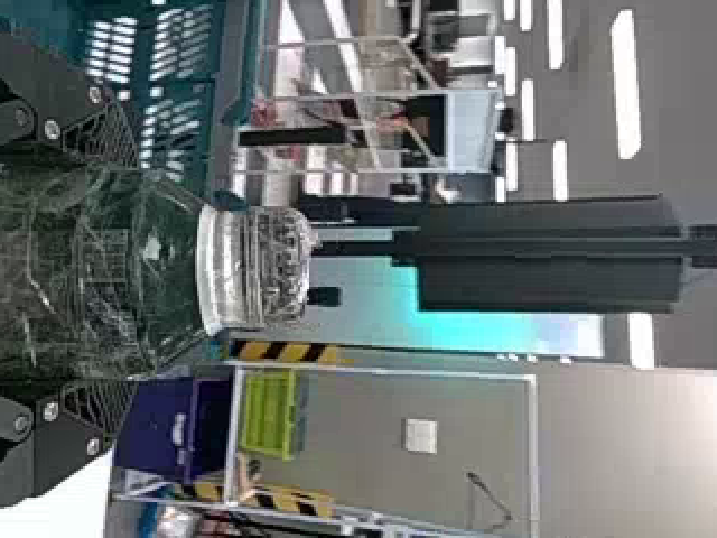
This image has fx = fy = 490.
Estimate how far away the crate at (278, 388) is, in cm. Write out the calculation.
Physical size ≈ 31.1 cm
Edges: (271, 456), (279, 374)
Size in the image = √((279 - 271)² + (456 - 374)²) = 82 px
Distance = focal length · physical size / size in the image = 490 · 31.1 / 82 = 185.8 cm
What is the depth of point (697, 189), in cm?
282.1
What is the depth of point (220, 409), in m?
2.009
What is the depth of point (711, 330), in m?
2.600
